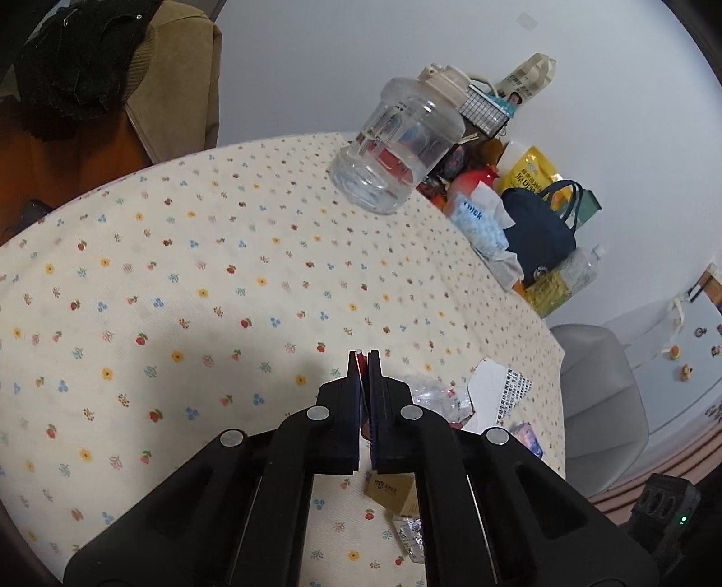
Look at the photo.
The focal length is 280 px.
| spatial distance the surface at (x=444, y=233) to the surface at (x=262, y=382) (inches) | 16.0 |
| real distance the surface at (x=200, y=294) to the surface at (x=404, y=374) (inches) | 6.9 |
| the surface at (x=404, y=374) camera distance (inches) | 9.0 |
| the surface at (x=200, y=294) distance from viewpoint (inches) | 6.6 |
